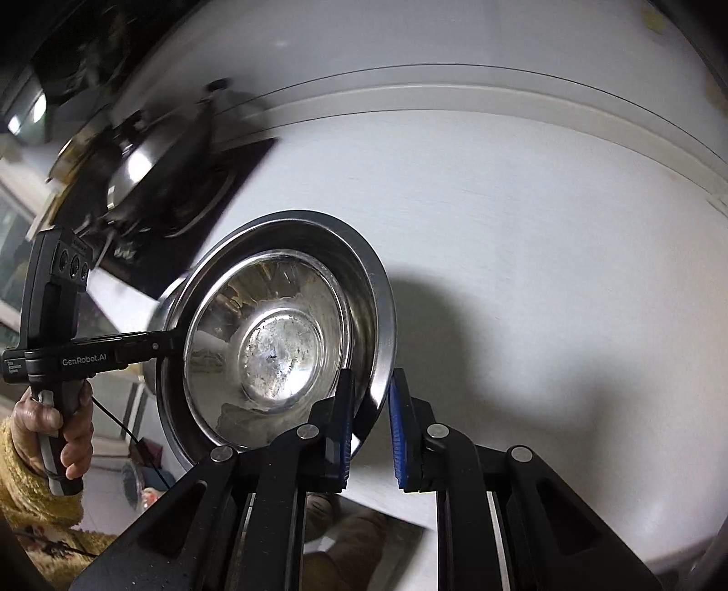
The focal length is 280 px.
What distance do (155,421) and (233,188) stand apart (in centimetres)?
147.4

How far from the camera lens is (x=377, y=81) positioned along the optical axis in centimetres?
37.7

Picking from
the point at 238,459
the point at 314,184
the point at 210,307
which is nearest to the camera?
the point at 238,459

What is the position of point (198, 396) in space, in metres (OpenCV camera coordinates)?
(-0.125, 0.067, 0.175)

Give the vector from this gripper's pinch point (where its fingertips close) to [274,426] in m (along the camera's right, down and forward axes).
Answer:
(-0.058, 0.038, 0.027)

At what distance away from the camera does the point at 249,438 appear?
0.154m

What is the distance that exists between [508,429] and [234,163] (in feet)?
2.095

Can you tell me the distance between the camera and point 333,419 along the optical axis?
0.088 meters

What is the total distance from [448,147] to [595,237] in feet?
0.748

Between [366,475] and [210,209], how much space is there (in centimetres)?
49.0

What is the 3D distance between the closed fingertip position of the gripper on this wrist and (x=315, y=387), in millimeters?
47

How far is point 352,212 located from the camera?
0.324m

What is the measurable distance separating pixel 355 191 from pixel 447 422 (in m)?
0.288

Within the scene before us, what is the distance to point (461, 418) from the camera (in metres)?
0.200

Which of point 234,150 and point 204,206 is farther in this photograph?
point 234,150

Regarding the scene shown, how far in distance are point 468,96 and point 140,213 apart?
60.3 centimetres

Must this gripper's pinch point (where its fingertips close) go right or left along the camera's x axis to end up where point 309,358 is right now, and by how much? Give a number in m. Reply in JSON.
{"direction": "left", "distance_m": 0.037}

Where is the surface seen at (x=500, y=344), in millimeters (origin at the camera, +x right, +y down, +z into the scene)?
(113, 32, 214)

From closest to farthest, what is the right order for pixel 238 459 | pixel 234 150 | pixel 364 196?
pixel 238 459
pixel 364 196
pixel 234 150

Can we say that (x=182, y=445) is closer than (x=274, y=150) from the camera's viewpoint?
Yes

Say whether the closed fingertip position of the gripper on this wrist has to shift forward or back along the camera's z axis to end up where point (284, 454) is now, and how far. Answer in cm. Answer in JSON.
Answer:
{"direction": "back", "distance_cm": 6.2}

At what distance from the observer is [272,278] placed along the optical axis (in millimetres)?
196

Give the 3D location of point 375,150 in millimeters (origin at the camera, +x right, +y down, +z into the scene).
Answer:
(14, -232, 370)

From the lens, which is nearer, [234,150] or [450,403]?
[450,403]

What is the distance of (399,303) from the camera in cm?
25.7

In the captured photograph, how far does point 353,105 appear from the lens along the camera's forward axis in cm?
43.0

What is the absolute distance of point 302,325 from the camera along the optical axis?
0.184 metres
